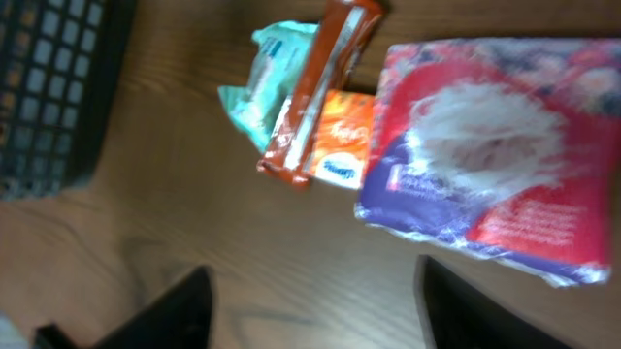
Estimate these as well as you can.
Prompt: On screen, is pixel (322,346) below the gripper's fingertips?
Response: yes

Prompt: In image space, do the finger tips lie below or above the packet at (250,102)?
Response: below

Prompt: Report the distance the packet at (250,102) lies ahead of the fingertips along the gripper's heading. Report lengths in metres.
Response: approximately 0.209 metres

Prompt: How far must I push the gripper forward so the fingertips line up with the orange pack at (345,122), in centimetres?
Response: approximately 16.5 centimetres

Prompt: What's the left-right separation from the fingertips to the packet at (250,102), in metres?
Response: 0.052 metres to the left

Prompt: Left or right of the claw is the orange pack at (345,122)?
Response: right

